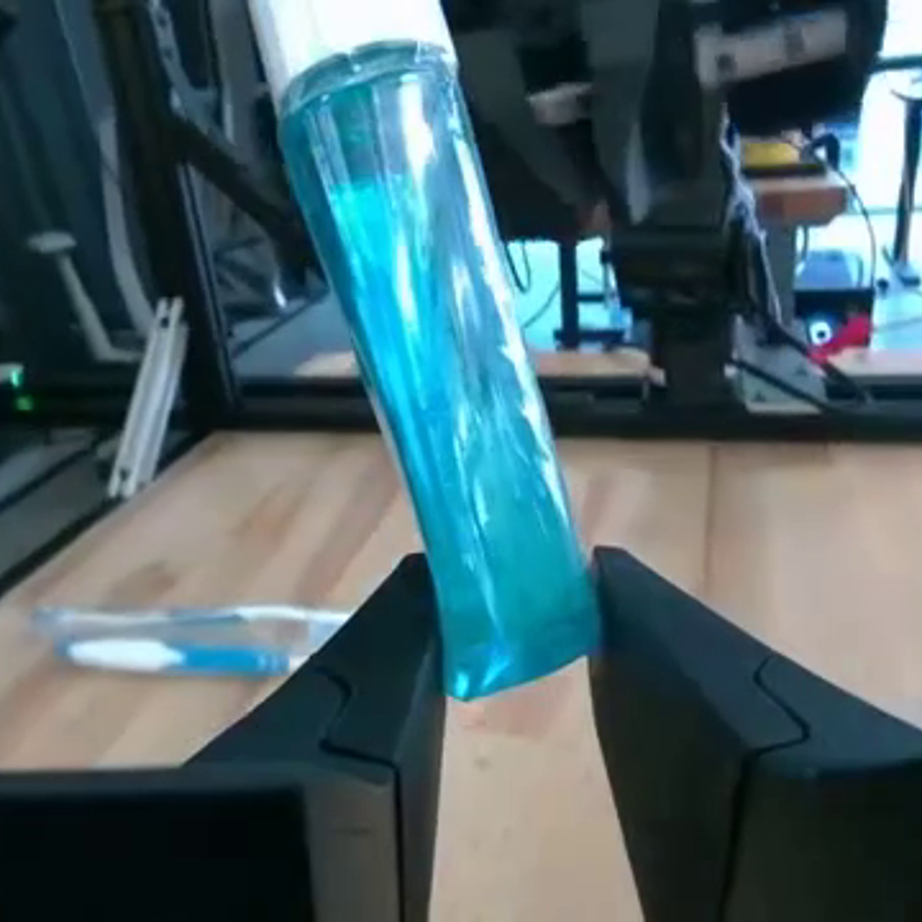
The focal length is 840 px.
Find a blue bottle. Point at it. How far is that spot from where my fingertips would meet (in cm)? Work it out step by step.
Where the fingertips would meet: pixel (528, 599), depth: about 10.9 cm
Blue bottle: pixel (382, 157), depth: about 9.4 cm
Ahead = object depth - fingertip depth = 9.4 - 10.9 = -1.5 cm
Right of the fingertips: about -1.8 cm
Down from the fingertips: about -5.2 cm
Total distance = sqrt(ahead^2 + right^2 + down^2) = sqrt((-1.5)^2 + (-1.8)^2 + (-5.2)^2) = 5.7 cm
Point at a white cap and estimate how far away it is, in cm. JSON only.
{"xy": [318, 39], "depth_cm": 9.6}
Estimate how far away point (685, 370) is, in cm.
54.1
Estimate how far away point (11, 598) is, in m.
0.460
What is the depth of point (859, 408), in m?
0.520
